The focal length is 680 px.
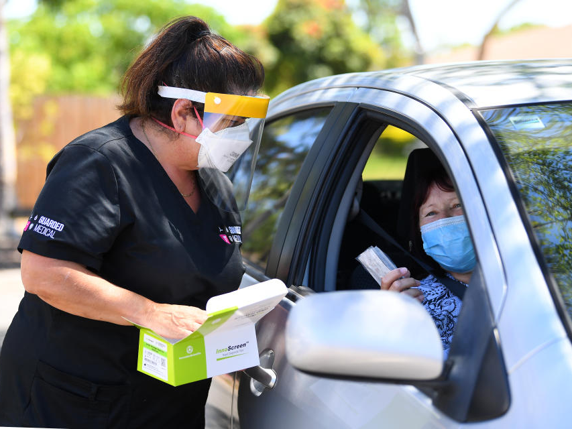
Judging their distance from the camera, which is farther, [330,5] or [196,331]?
[330,5]

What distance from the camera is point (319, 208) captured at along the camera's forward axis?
2.28 m

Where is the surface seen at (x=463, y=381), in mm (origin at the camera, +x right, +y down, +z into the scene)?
(337, 318, 1290)

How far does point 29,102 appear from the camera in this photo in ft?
47.3

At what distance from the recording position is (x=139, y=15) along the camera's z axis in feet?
123

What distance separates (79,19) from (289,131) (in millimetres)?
35260

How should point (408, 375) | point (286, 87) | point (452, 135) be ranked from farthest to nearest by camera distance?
1. point (286, 87)
2. point (452, 135)
3. point (408, 375)

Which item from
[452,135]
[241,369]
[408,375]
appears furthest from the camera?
[241,369]

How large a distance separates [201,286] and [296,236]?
1.33ft

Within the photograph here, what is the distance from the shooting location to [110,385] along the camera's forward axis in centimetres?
198

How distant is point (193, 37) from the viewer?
2.16m

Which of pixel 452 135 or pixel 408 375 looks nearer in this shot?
pixel 408 375

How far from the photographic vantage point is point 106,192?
6.05ft

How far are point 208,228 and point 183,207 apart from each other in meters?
0.12

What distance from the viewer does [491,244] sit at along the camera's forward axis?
4.55ft

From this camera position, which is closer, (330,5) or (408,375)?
(408,375)

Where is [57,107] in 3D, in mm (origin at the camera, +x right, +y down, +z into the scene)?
(-5023, -2350, 14854)

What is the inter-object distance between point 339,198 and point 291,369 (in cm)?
71

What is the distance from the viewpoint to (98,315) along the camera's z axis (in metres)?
1.84

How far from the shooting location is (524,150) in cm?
160

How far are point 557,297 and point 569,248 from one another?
0.18 m

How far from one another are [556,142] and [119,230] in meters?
1.16

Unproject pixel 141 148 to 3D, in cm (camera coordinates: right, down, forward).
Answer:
(-43, -20, 202)
